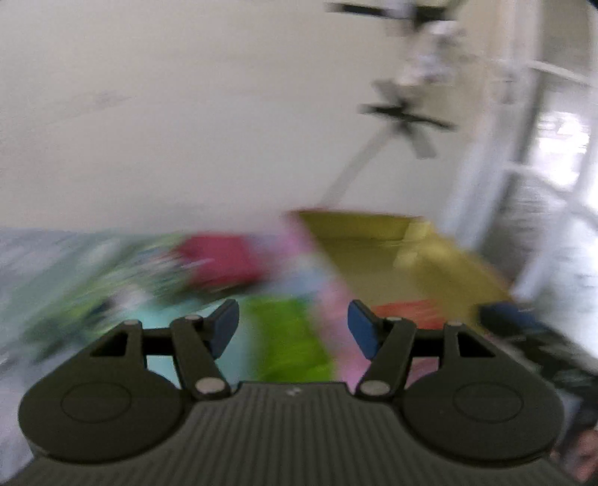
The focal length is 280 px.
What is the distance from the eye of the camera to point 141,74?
305 millimetres

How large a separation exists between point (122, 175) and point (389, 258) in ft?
1.59

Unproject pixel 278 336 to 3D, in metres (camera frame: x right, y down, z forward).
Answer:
(-0.013, 0.091, 0.255)

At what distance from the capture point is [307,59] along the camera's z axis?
1.197 ft

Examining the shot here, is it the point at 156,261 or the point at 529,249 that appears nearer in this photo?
the point at 156,261

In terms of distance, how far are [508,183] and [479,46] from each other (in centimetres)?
34.0

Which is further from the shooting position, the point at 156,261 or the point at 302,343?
the point at 156,261

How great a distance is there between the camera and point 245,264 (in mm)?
340

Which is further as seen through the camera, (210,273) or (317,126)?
(317,126)

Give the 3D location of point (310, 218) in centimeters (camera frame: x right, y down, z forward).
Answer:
(3.0, -3.6, 46.6)

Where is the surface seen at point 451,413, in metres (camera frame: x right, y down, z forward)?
(0.036, 0.039, 0.046)

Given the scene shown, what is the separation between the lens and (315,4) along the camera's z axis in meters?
0.31

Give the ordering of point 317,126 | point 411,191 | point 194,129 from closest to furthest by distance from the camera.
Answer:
point 194,129, point 317,126, point 411,191

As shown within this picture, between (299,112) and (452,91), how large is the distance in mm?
349

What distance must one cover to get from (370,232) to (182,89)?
1.360 ft

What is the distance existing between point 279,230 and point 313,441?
18.69 inches

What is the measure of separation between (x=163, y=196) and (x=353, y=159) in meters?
0.34

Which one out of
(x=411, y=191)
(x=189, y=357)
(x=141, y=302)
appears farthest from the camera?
(x=411, y=191)

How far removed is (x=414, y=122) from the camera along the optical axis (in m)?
0.47

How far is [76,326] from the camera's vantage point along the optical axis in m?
0.22

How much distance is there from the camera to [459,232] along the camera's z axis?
0.63m

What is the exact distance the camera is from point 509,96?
32.4 cm

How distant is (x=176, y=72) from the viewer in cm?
32.1
